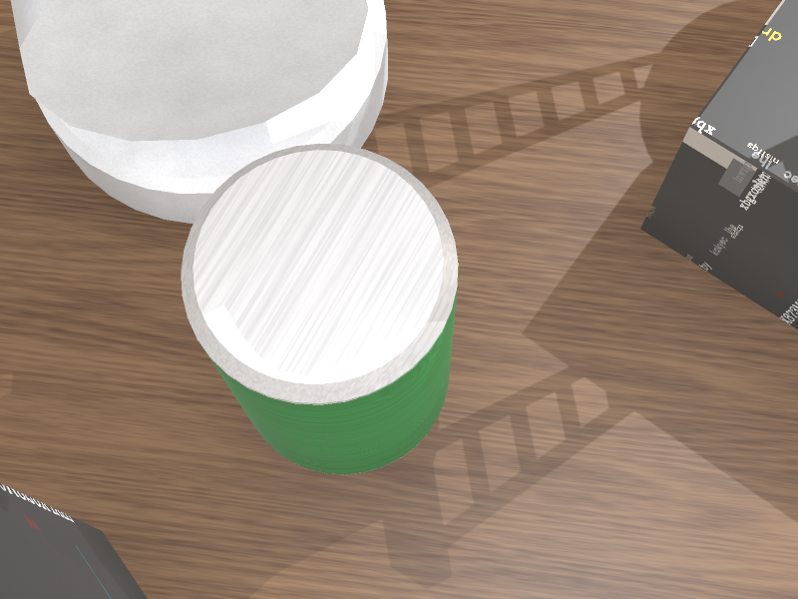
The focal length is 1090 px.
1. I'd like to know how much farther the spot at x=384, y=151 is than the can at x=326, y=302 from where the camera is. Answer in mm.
About 136 millimetres
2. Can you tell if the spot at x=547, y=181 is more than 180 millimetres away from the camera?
Yes
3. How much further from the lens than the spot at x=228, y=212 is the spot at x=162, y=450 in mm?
About 91 millimetres
